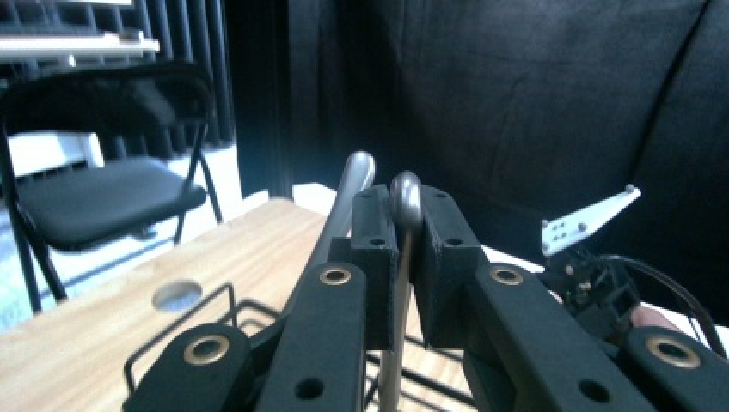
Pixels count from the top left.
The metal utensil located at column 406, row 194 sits 9.3cm from the camera.
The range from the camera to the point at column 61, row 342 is 33.9cm.
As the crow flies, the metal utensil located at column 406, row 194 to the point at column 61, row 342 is 40.0cm.
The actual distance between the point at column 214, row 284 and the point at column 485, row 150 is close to 99.5cm.
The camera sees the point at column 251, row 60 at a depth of 130.5cm.
